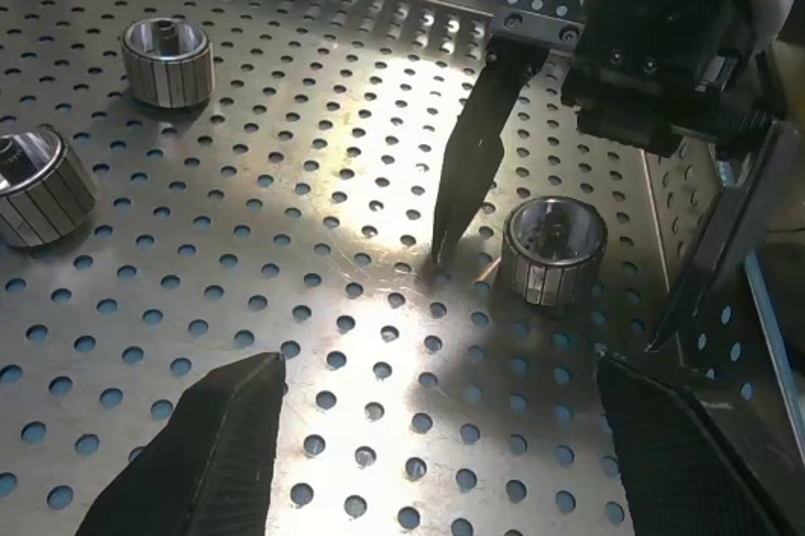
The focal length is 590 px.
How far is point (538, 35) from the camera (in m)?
0.18
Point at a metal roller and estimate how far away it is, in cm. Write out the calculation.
Pixel: (169, 64)
Endpoints: (168, 18), (168, 107)
Size in the image = 107 - 18 = 89 px
Real size ~ 3.6 cm
Depth = focal length * real size / size in the image = 590 * 3.6 / 89 = 23.9 cm
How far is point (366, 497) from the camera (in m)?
0.16
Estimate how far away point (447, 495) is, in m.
0.16
